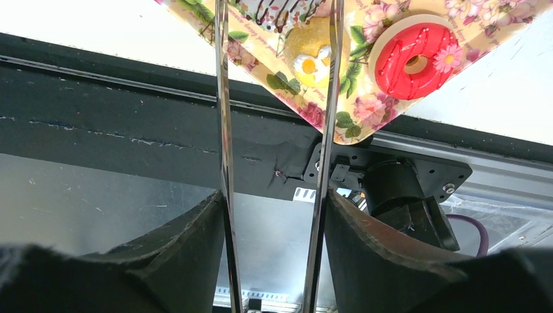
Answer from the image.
Along the camera's axes (x right, y down, z forward), how many cm is the yellow sweet from the gripper's fingertips in x, in y, and in z? Make each value positive if it lies on that axis's positive side of the fingertips.
(2.4, -10.1, 6.8)
What are the components, in cm, of the vector that starts at the fingertips and ends at the red iced donut? Use camera axes x right, y down, z forward.
(11.4, -9.1, 8.5)
